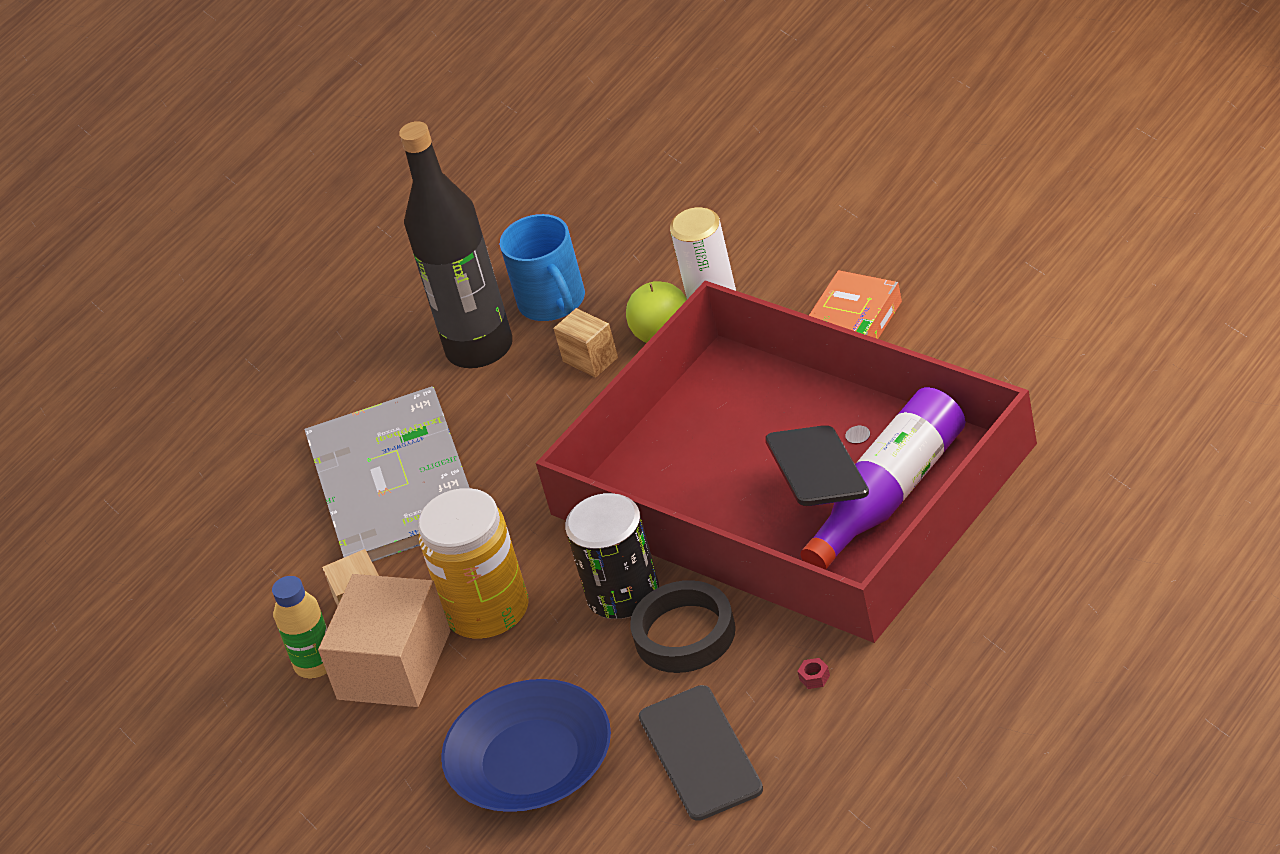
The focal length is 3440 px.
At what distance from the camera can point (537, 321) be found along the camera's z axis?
12.279 ft

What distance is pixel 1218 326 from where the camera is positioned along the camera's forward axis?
3.532 metres

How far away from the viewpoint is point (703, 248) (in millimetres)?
3594

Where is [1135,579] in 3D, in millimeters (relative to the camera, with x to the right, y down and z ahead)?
(476, 146, 3302)

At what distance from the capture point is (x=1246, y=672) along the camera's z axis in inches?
125.65

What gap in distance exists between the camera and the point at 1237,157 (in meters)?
3.715

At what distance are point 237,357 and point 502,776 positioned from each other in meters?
0.736

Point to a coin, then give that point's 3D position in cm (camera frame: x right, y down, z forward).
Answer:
(857, 434), at (22.2, 0.8, 351.2)

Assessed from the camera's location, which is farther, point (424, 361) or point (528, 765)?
point (424, 361)

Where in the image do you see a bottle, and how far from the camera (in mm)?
(299, 626), 3368 mm

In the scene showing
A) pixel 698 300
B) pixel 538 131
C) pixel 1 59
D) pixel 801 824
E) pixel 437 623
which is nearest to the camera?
pixel 801 824

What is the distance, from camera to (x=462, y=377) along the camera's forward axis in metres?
3.700

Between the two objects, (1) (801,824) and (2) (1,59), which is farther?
(2) (1,59)

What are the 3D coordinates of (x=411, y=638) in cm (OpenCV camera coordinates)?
(-22.2, 20.5, 333.5)

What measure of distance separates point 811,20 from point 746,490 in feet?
2.548

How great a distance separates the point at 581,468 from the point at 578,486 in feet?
0.267

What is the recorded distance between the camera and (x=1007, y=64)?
12.816 ft

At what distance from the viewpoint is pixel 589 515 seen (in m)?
3.350

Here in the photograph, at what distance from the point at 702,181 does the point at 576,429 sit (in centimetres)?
47.5
